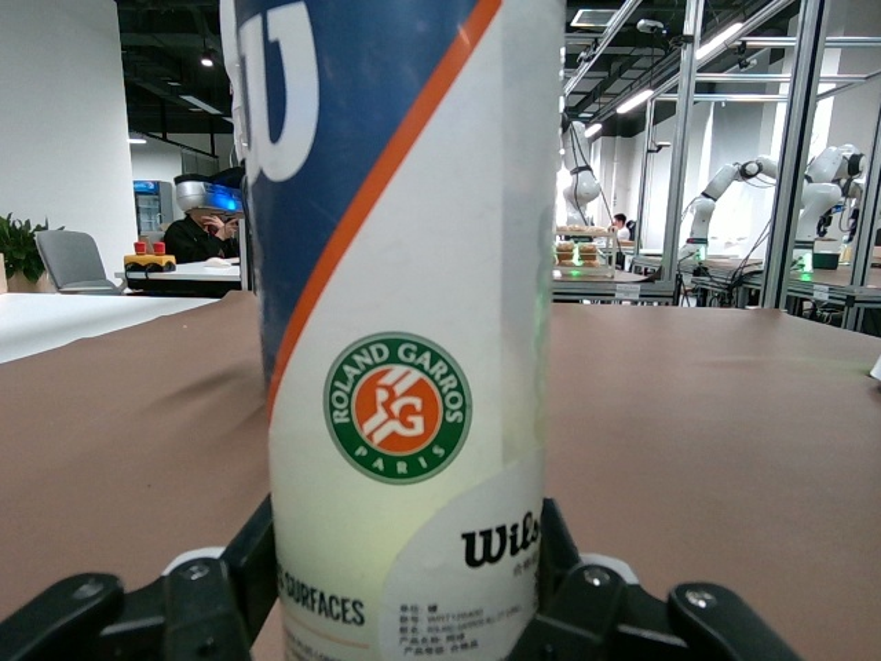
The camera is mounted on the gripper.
How far from the camera would you say the can at pixel <402, 161> is?
A. 3 cm
B. 9 cm
C. 6 cm
D. 4 cm
=> B
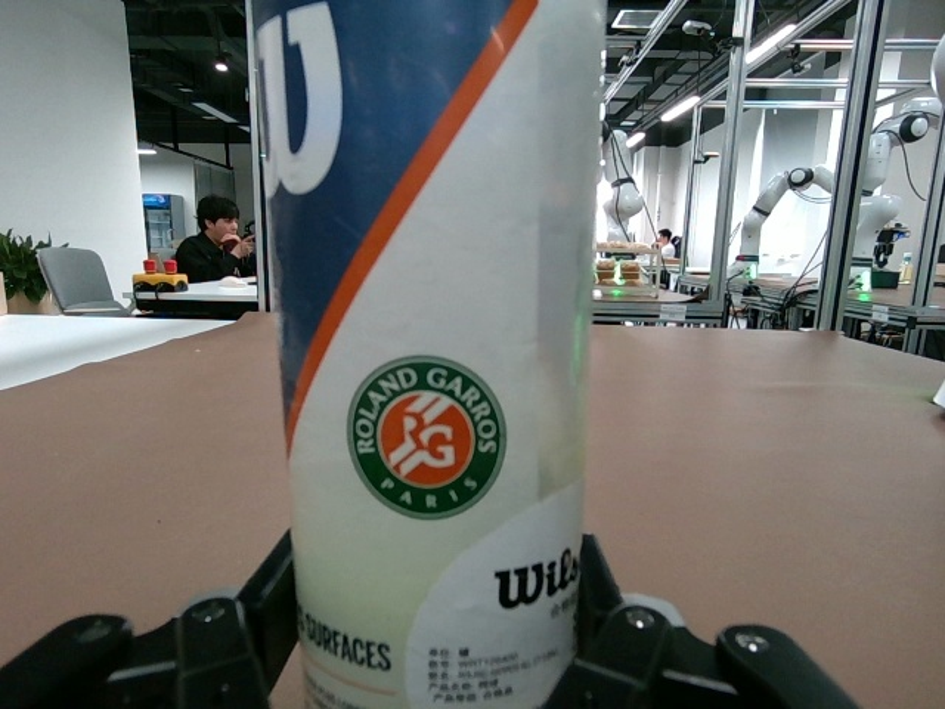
How far from the camera would you say the can at pixel <431, 129> is?
A. 9 cm
B. 5 cm
C. 2 cm
D. 1 cm
=> A
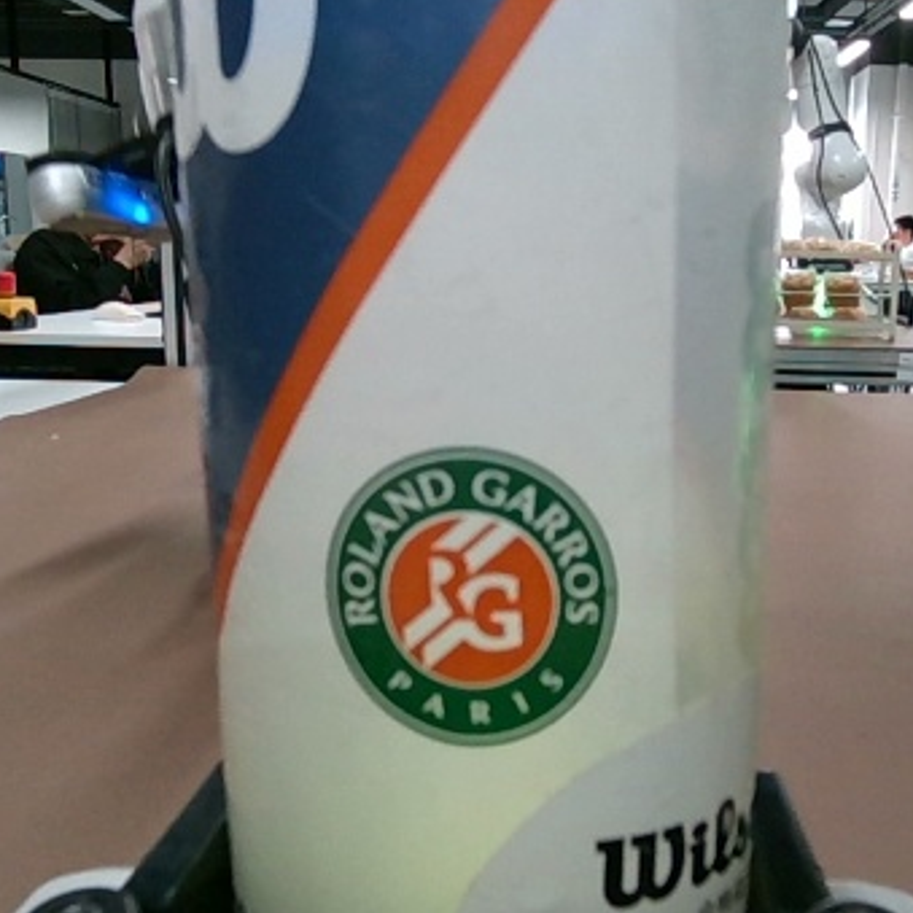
How far from the camera would you say the can at pixel <480, 28> is?
A. 5 cm
B. 3 cm
C. 2 cm
D. 9 cm
=> D
